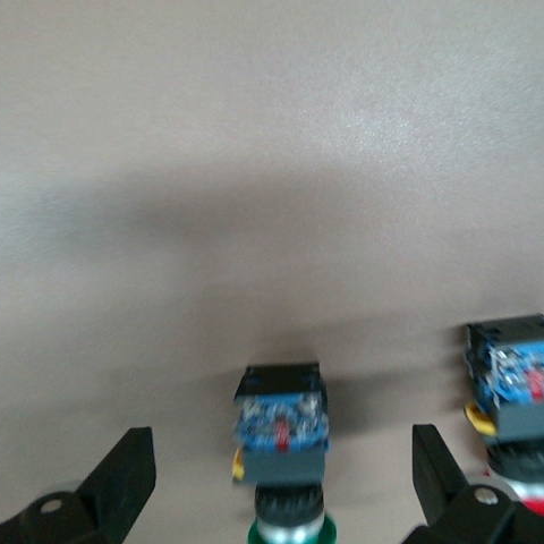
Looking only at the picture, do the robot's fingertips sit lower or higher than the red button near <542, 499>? In the picture, the robot's fingertips appear higher than the red button near <542, 499>.
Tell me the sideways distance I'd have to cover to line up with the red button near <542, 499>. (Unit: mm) That's 100 mm right.
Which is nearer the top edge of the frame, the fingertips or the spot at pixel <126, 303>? The spot at pixel <126, 303> is closer to the top edge than the fingertips.
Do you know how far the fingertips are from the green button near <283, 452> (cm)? approx 0.7 cm
